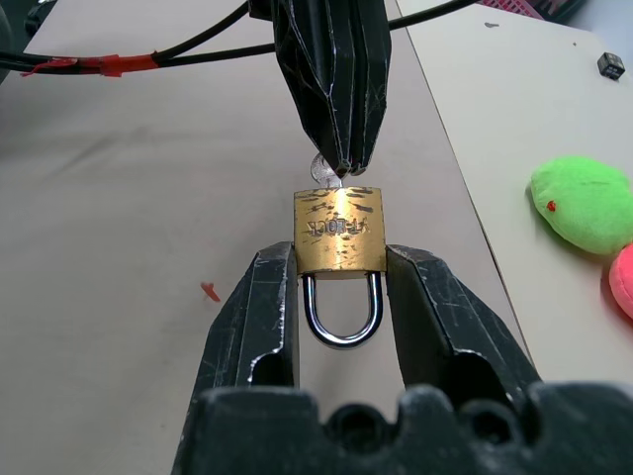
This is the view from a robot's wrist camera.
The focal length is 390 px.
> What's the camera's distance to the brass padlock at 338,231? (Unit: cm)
~10.6 centimetres
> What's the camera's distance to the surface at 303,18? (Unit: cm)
~10.4 centimetres
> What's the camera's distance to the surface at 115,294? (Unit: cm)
~21.7 centimetres
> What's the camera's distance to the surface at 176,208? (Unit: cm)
~25.9 centimetres
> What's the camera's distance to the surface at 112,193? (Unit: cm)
~25.3 centimetres
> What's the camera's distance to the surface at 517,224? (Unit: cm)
~34.0 centimetres
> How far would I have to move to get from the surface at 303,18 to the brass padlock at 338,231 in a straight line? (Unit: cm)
~5.7 centimetres
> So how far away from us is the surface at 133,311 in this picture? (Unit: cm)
~21.5 centimetres
